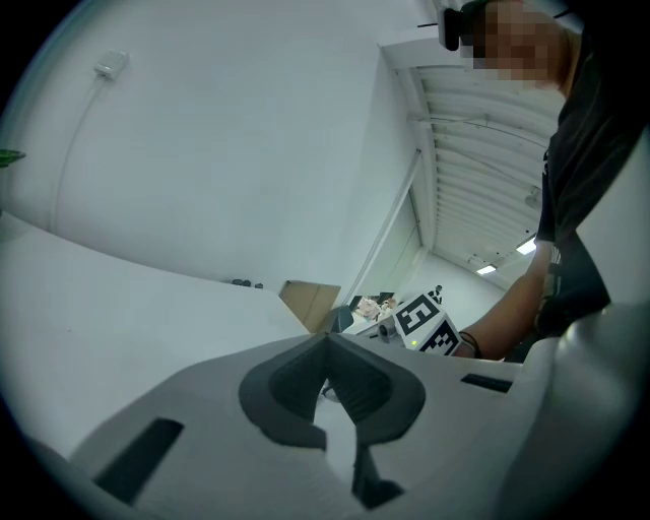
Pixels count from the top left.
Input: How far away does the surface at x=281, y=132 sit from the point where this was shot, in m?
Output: 0.496 metres
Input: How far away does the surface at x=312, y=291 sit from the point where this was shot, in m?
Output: 1.050 metres
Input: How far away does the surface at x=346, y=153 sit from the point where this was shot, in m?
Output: 0.760 metres
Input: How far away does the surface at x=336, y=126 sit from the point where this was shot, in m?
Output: 0.635 metres
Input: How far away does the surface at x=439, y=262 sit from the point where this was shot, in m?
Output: 3.992 metres
